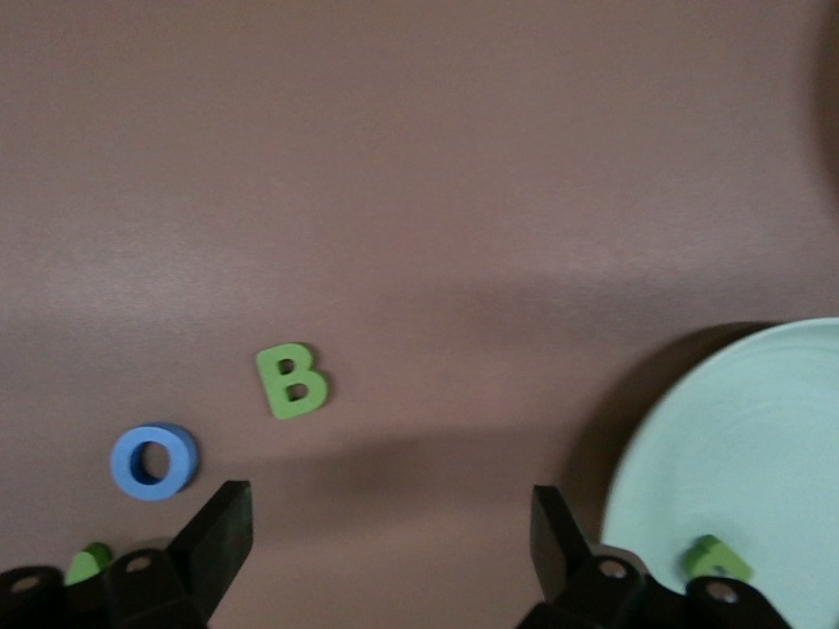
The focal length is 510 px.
As pictured, are the gripper fingers to the left or the right of the small green letter near <283, 366>?
Answer:
right
Horizontally in the image, is the small green letter near <283, 366> on the left or the right of the green plate near <732, 459>?
Answer:
left
Which vertical direction in the image takes the gripper toward the small green letter near <283, 366>, down or up?
Answer:
up
